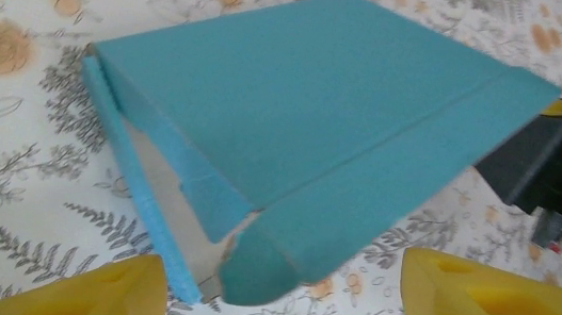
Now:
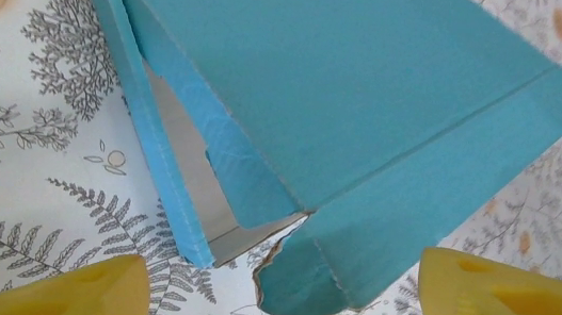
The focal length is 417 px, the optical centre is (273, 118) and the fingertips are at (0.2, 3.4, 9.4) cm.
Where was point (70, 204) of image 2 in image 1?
[84, 225]
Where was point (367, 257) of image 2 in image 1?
[318, 239]
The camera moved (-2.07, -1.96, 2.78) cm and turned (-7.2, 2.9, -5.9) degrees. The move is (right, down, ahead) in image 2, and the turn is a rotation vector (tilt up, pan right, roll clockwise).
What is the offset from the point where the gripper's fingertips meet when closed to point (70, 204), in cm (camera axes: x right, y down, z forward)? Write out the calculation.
Same point in image 1: (84, 225)
Lens distortion: small
Without the rotation = (84, 225) rotated by (7.2, -2.9, 5.9) degrees = (55, 152)
Parallax in y = 152 - 204 = -52 px
Pixels from centre = 152 - 118 = 34 px
Depth = (focal length * move down - pixels from centre * move ahead) / parallax = (417 * (-1.96) - 34 * 2.78) / (-52) = (-817.32 - 94.52) / (-52) = -911.84 / (-52) = 17.5 cm
Right of the camera = (x - centre x) * depth / focal length = (70 - 273) * 17.5 / 417 = -8.5 cm
Down from the camera = (y - centre y) * depth / focal length = (204 - 118) * 17.5 / 417 = 3.6 cm
Offset = (right, down, depth) - fingertips = (-8.5, 3.6, 17.5) - (0.2, 3.4, 9.4) = (-8.7, 0.2, 8.1) cm
Between the fingers? no
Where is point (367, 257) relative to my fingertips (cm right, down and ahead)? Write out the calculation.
Same point in image 1: (318, 239)
Lens distortion: small
Without the rotation = (318, 239) rotated by (7.2, -2.9, 5.9) degrees = (286, 186)
Parallax in x = 286 - 367 = -81 px
Pixels from centre = 286 - 273 = 13 px
Depth = (focal length * move right - pixels from centre * move ahead) / parallax = (417 * (-2.07) - 13 * 2.78) / (-81) = (-863.19 - 36.14) / (-81) = -899.33 / (-81) = 11.1 cm
Right of the camera = (x - centre x) * depth / focal length = (367 - 273) * 11.1 / 417 = 2.5 cm
Down from the camera = (y - centre y) * depth / focal length = (257 - 118) * 11.1 / 417 = 3.7 cm
Offset = (right, down, depth) - fingertips = (2.5, 3.7, 11.1) - (0.2, 3.4, 9.4) = (2.3, 0.3, 1.7) cm
Between the fingers? maybe
